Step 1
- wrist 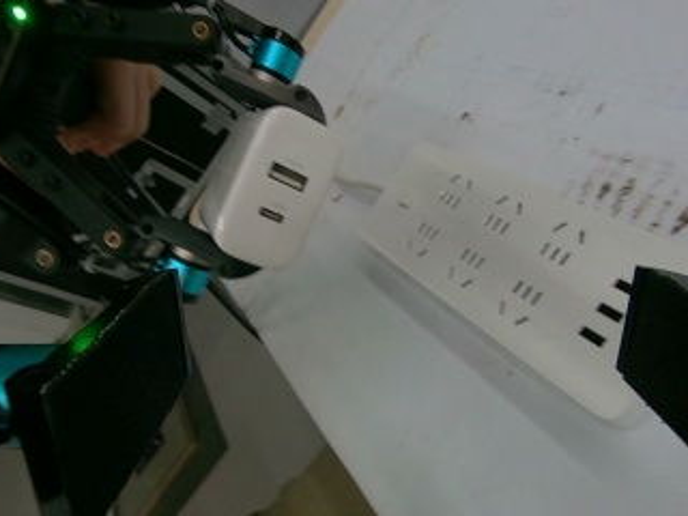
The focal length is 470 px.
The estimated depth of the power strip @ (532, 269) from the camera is 25.1 centimeters.
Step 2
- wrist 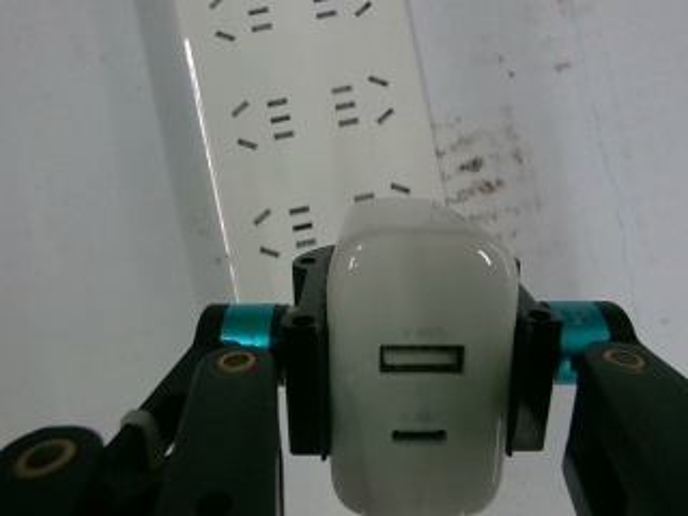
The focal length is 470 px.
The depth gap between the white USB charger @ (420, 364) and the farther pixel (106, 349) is 13.1 centimeters.
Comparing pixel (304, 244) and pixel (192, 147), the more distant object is pixel (192, 147).
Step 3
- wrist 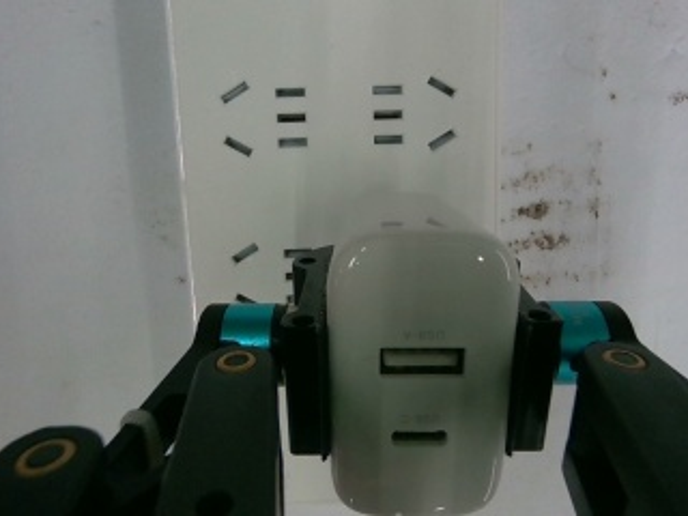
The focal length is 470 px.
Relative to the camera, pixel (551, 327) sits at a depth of 7.7 centimeters.
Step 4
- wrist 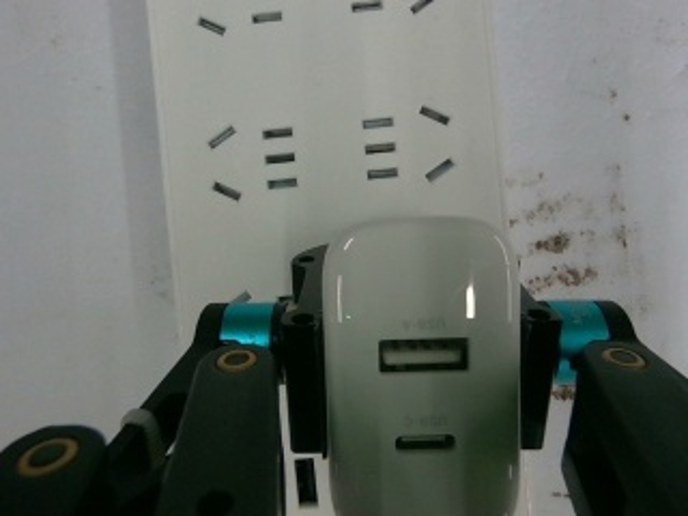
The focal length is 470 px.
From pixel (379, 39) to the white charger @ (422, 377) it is 8.4 centimeters.
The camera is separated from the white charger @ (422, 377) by 7.5 centimeters.
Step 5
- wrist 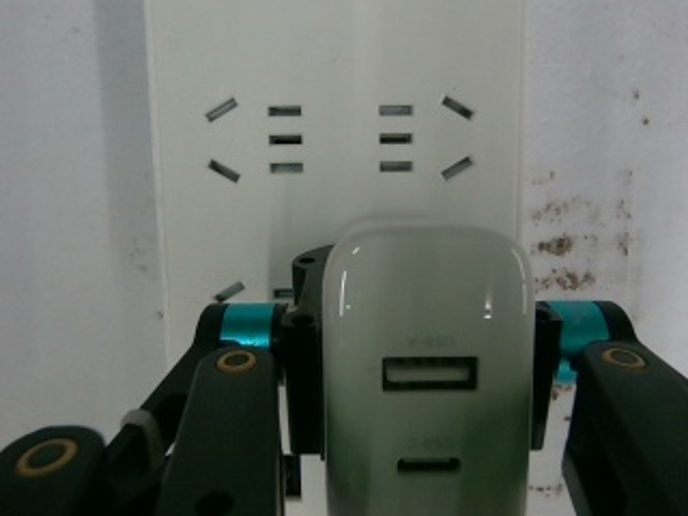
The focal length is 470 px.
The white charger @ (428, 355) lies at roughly 7.1 centimeters from the camera.
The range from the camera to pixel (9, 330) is 14.0 centimeters.
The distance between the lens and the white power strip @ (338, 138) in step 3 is 12.3 centimeters.
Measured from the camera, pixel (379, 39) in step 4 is 11.6 centimeters away.
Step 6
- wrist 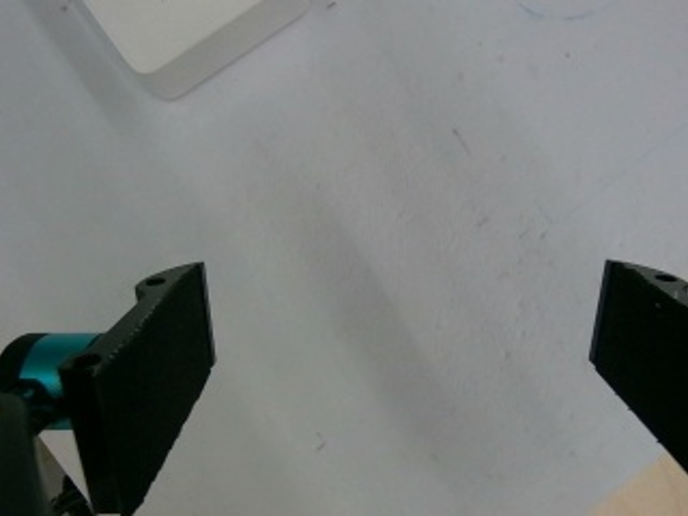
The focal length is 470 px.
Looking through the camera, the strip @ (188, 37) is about 19.0 centimeters away.
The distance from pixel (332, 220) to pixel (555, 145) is 11.3 centimeters.
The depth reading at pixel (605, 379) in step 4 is 6.6 centimeters.
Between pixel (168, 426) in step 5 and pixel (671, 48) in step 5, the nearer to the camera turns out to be pixel (168, 426) in step 5.
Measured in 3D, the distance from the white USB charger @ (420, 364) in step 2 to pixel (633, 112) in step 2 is 19.3 centimeters.
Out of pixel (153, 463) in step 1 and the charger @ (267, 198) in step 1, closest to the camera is the charger @ (267, 198) in step 1.
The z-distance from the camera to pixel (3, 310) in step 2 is 20.8 centimeters.
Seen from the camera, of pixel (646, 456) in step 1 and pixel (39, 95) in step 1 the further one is pixel (646, 456) in step 1.
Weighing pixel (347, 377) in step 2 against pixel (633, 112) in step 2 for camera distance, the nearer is pixel (347, 377) in step 2.
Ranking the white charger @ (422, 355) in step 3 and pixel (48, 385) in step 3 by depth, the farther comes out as pixel (48, 385) in step 3.
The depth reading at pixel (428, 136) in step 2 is 17.8 centimeters.
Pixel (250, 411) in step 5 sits 6.1 centimeters from the camera.
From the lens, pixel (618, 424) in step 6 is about 21.6 centimeters away.
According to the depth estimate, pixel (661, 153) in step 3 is 15.3 centimeters from the camera.
